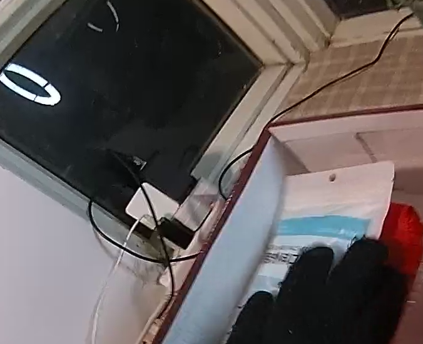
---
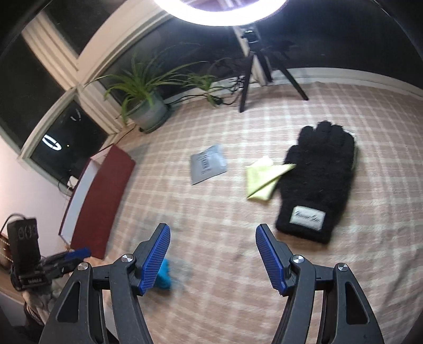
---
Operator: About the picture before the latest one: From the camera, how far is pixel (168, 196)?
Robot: 47.2 cm.
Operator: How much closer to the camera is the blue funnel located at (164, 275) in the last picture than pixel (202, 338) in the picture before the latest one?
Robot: 9.3 cm.
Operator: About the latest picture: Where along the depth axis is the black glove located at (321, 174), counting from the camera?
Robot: 18.5 cm.
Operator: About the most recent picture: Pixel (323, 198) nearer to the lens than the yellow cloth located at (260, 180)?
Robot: Yes.
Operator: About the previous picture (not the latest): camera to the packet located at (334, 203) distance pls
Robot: 29.7 cm.
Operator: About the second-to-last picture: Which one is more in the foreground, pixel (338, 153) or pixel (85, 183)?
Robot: Pixel (338, 153).
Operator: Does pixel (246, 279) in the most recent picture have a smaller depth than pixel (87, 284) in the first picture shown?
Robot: Yes.
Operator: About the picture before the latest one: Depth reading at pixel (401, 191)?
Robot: 32.7 cm.
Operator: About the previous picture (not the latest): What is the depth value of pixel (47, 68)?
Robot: 44.9 cm.
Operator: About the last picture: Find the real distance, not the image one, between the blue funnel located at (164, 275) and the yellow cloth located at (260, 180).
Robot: 20.5 cm.
